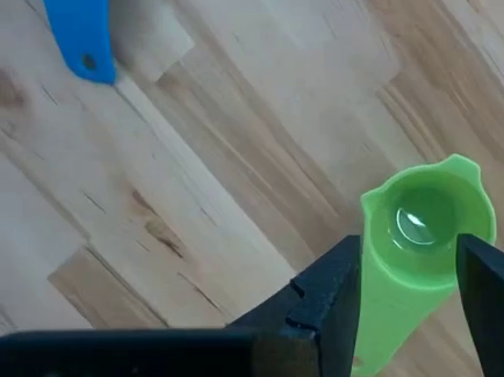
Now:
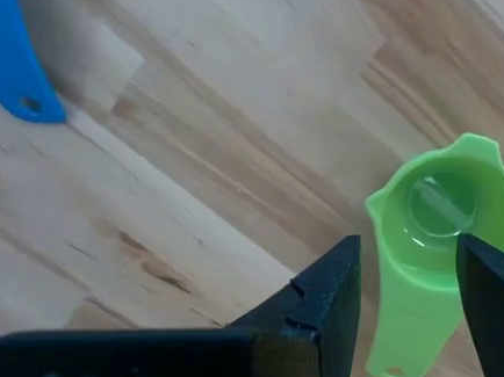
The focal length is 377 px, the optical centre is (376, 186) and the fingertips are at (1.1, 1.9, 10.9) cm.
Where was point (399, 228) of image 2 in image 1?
[384, 228]
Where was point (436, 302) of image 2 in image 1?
[411, 299]
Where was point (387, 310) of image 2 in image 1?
[364, 303]
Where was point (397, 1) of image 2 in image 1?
[418, 41]
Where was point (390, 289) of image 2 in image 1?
[370, 283]
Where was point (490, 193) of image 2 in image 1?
[466, 211]
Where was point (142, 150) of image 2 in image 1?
[173, 120]
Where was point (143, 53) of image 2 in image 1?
[195, 39]
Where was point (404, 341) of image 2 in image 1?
[372, 332]
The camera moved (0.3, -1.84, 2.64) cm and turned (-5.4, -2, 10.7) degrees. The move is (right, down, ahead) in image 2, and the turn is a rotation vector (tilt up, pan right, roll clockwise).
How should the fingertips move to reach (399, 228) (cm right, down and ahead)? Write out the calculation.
Match in image 1: (384, 228)
Lens distortion: small
With the camera's turn undone = (384, 228) rotated by (5.4, 2, -10.7) degrees = (401, 189)
Parallax in y = 189 - 228 = -39 px
Pixels from centre = 189 - 186 = 3 px
Depth = (focal length · move down - pixels from centre · move ahead) / parallax = (377 · (-1.84) - 3 · 2.64) / (-39) = (-693.68 - 7.92) / (-39) = -701.6 / (-39) = 18.0 cm
Right of the camera = (x - centre x) · depth / focal length = (399 - 376) · 18.0 / 377 = 1.1 cm
Down from the camera = (y - centre y) · depth / focal length = (228 - 186) · 18.0 / 377 = 2.0 cm
From the fingertips = (right, down, depth) - fingertips = (1.1, 2.0, 18.0) - (1.1, 1.9, 10.9) = (0.0, 0.1, 7.1) cm
Between the fingers? no
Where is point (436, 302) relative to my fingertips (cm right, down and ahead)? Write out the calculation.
Match in image 1: (411, 299)
Lens distortion: small
With the camera's turn undone = (411, 299) rotated by (5.4, 2, -10.7) degrees = (440, 252)
Parallax in y = 252 - 302 = -50 px
Pixels from centre = 252 - 186 = 66 px
Depth = (focal length · move down - pixels from centre · move ahead) / parallax = (377 · (-1.84) - 66 · 2.64) / (-50) = (-693.68 - 174.24) / (-50) = -867.92 / (-50) = 17.4 cm
Right of the camera = (x - centre x) · depth / focal length = (436 - 376) · 17.4 / 377 = 2.8 cm
Down from the camera = (y - centre y) · depth / focal length = (302 - 186) · 17.4 / 377 = 5.4 cm
From the fingertips = (right, down, depth) - fingertips = (2.8, 5.4, 17.4) - (1.1, 1.9, 10.9) = (1.7, 3.5, 6.5) cm
Between the fingers? no
